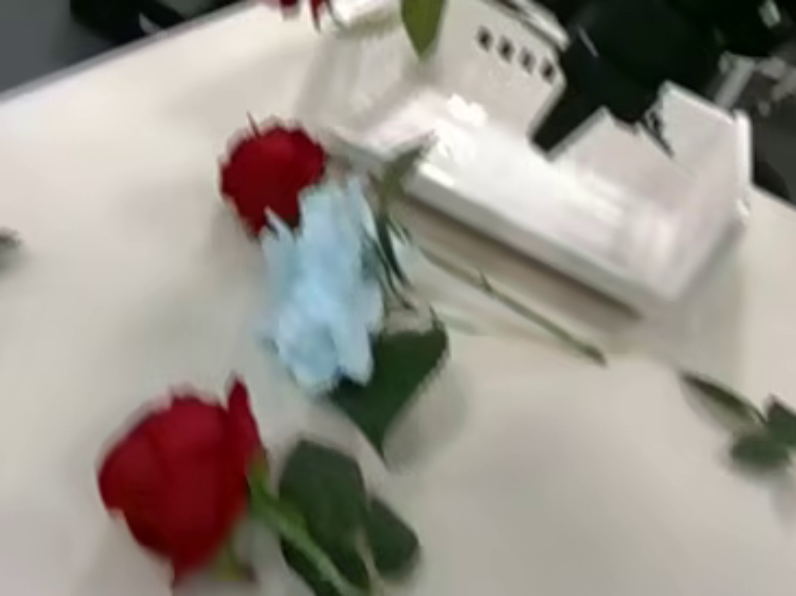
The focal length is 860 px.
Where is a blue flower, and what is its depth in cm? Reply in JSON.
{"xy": [326, 287], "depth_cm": 47.3}
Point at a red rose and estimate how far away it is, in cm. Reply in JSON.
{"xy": [184, 481], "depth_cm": 36.5}
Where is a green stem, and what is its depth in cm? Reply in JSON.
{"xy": [262, 501], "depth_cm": 39.4}
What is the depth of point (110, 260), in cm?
53.2
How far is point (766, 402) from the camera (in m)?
0.69
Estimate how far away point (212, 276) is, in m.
0.56
